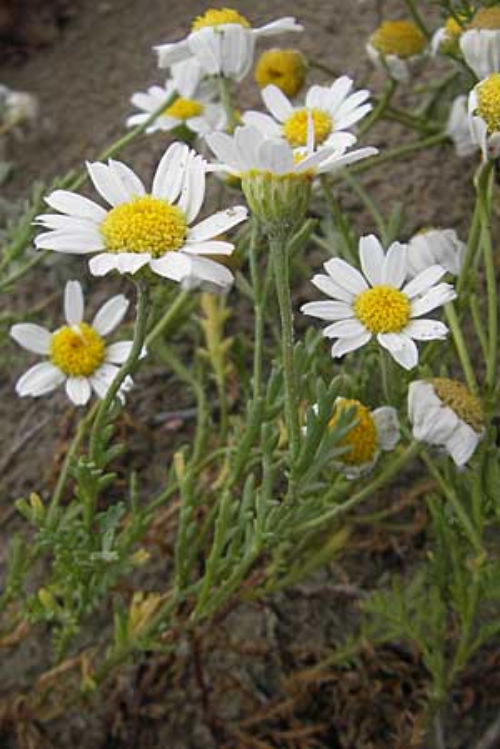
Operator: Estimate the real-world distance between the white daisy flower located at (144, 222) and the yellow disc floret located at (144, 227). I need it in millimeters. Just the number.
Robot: 1
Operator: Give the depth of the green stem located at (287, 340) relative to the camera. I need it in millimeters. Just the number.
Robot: 251
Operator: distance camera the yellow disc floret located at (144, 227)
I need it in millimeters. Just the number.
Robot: 257
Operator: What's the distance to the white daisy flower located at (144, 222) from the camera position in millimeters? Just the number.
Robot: 258
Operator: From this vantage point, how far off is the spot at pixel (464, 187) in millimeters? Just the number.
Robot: 416
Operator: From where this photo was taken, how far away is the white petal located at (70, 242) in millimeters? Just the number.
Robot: 251
